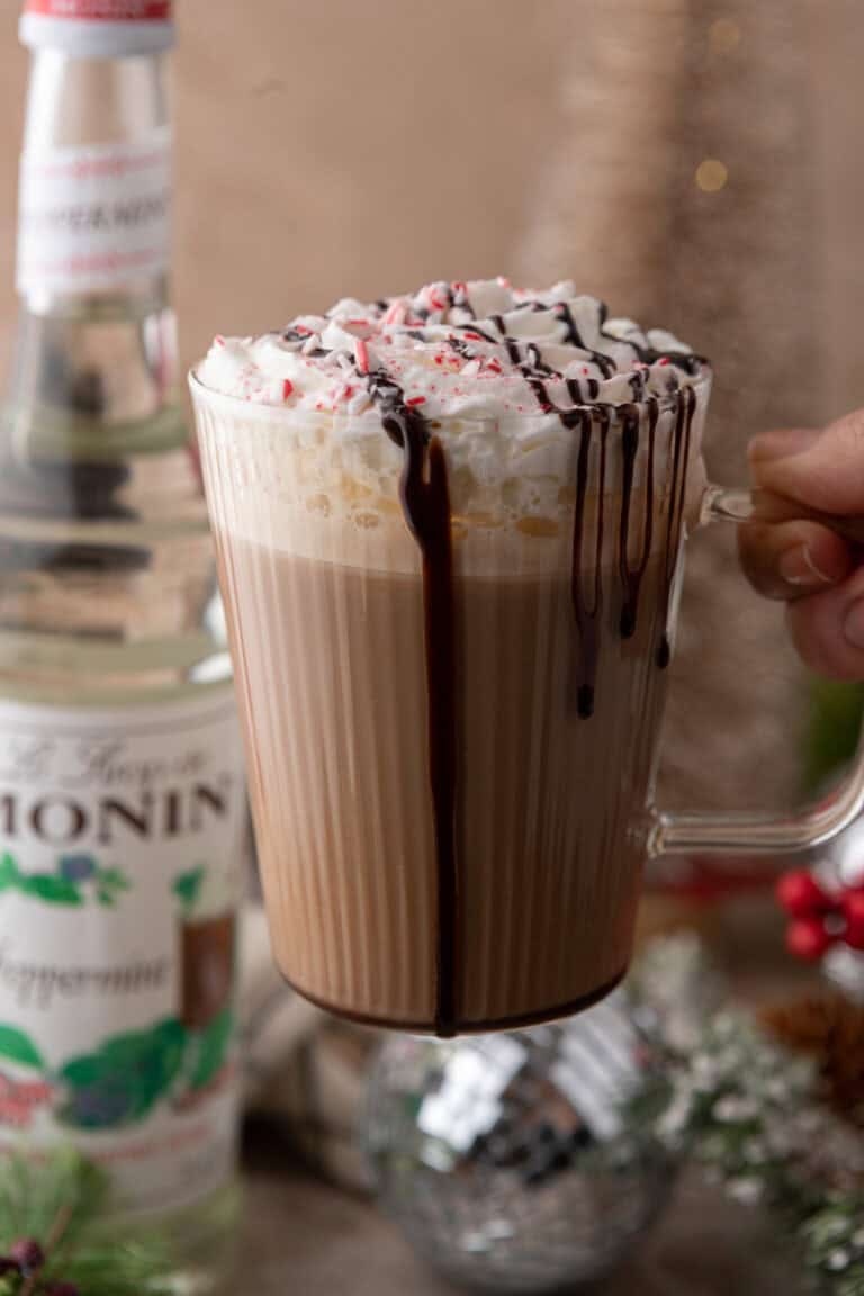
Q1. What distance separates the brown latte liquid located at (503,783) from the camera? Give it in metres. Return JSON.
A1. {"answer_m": 0.435}

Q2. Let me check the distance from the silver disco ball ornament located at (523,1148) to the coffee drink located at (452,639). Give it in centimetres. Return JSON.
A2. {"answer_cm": 20.8}

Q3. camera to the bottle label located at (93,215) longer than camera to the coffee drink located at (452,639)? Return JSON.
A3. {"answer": true}

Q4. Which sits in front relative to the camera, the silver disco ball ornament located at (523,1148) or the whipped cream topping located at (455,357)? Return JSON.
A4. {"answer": "whipped cream topping"}

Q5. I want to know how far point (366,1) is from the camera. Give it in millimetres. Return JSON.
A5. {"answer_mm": 784}

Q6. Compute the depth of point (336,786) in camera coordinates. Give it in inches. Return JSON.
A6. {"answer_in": 17.3}

